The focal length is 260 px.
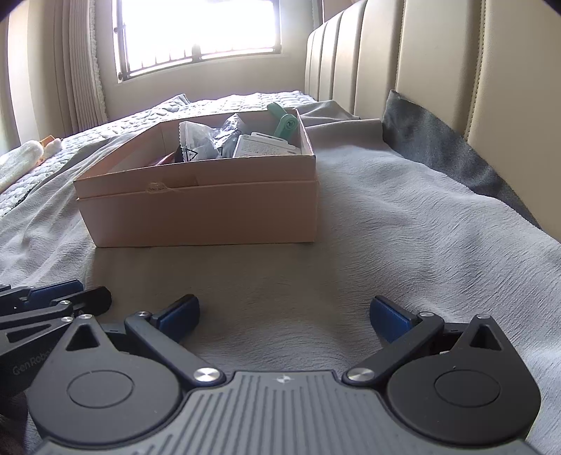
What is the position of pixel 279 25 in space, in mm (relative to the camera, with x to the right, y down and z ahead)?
(-37, -1668, 1577)

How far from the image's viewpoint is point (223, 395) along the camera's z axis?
4.8 centimetres

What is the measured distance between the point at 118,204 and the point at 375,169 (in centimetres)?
26.9

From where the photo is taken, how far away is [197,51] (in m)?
1.678

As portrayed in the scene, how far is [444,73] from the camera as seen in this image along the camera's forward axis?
226mm

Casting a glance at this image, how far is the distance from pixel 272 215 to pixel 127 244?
5.12 inches

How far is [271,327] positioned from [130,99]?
7.962ft

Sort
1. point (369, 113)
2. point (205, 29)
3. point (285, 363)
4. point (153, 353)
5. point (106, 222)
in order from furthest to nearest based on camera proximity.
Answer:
point (205, 29)
point (369, 113)
point (106, 222)
point (285, 363)
point (153, 353)

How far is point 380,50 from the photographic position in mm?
366

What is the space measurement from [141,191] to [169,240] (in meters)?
0.047

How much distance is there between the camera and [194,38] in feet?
5.262

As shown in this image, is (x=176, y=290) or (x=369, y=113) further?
(x=369, y=113)

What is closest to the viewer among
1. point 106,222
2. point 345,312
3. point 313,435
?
point 313,435

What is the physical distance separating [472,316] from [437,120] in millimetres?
247

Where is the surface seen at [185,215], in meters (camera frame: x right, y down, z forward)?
(-0.072, -0.015, 0.182)

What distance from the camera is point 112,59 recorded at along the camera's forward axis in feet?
4.898

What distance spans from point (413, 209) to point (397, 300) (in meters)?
0.116

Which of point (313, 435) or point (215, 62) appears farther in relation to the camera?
point (215, 62)

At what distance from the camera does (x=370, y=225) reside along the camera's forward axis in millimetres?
202

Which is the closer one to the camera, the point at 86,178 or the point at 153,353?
the point at 153,353

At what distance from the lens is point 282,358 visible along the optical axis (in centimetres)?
12.2

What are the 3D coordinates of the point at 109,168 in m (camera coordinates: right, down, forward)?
(-0.177, -0.068, 0.216)

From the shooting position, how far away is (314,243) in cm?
19.7
